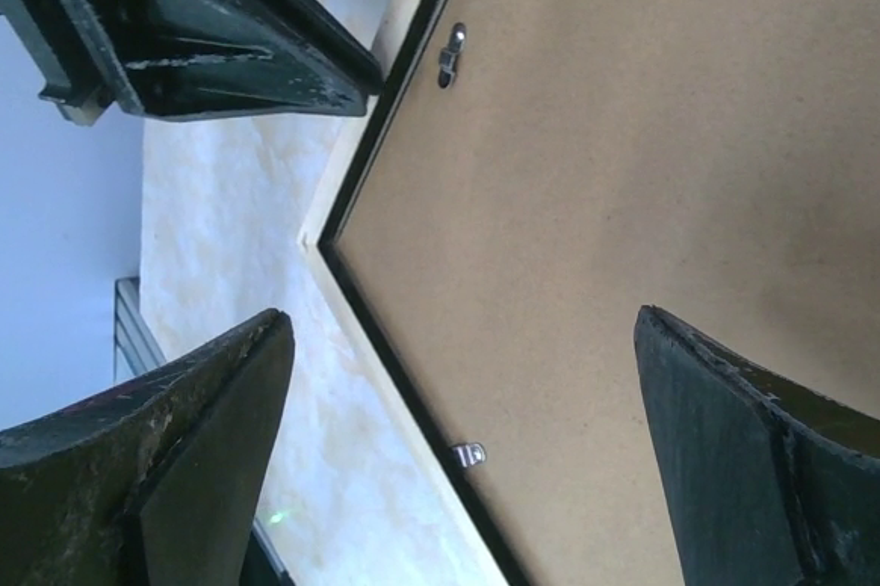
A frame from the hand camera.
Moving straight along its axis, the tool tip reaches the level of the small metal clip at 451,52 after 12 centimetres.
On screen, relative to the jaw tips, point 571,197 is higher.
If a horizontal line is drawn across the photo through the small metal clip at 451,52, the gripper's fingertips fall below it.
